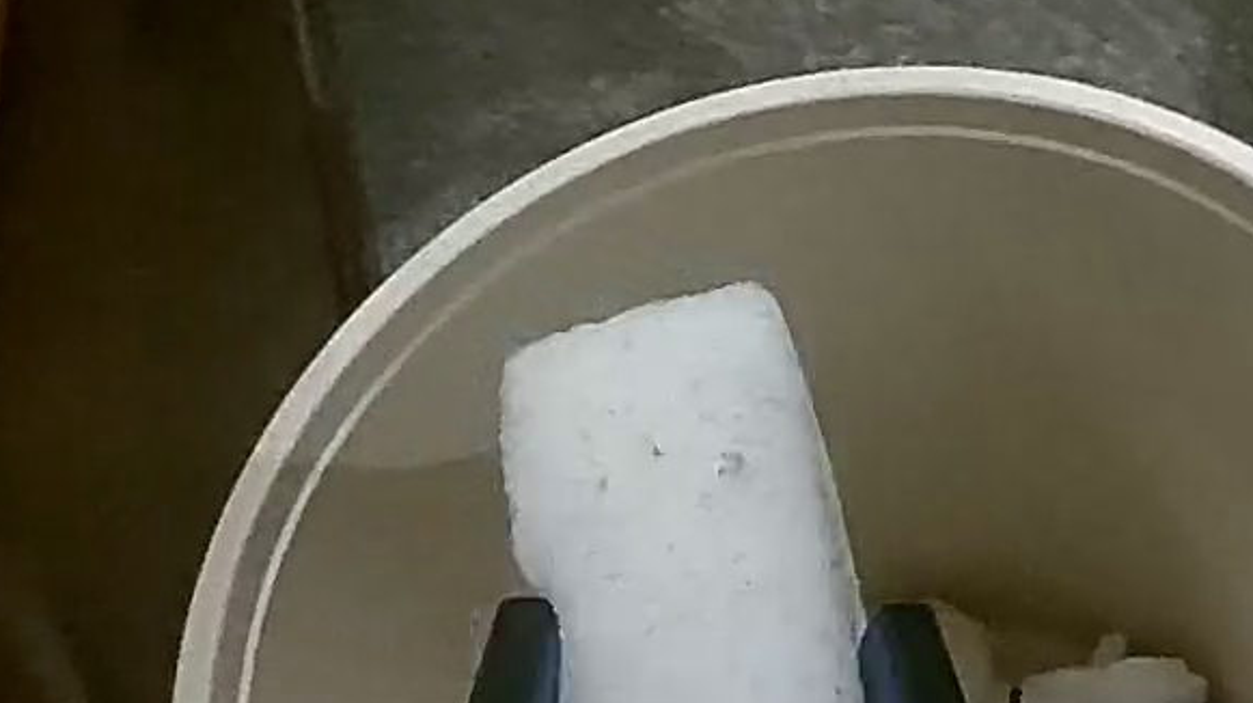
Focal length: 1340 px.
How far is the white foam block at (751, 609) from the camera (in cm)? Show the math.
Real size ~ 2.6 cm
Endpoints: (562, 633), (857, 596)
Apparent size = sqrt((857 - 562)**2 + (633 - 596)**2) = 297 px
Depth = focal length * real size / apparent size = 1340 * 2.6 / 297 = 11.7 cm
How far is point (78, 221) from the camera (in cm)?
31.5
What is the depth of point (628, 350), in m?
0.126
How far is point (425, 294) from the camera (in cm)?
29.8
